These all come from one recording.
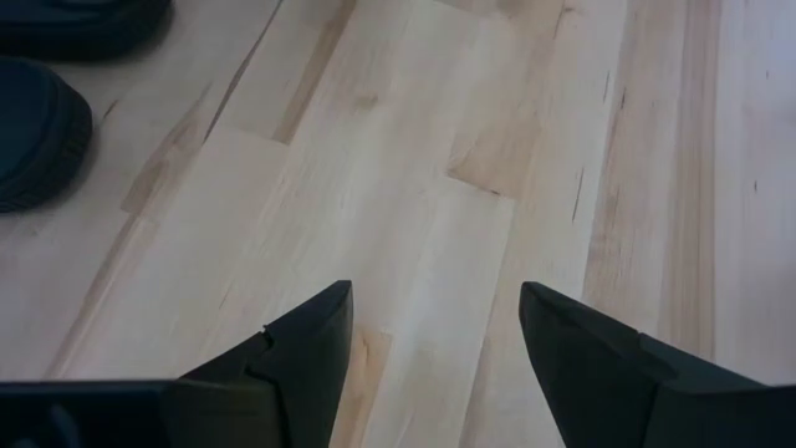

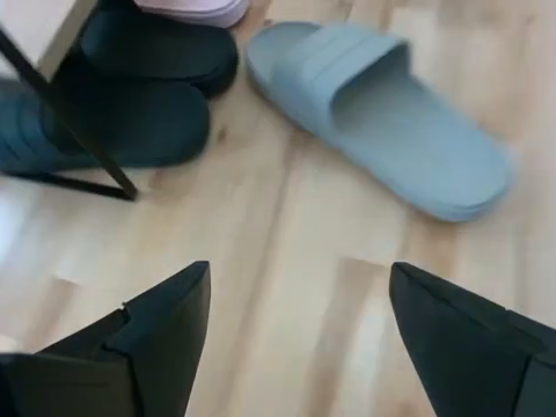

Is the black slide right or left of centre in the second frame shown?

Left.

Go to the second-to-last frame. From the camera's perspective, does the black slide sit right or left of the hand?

Left.

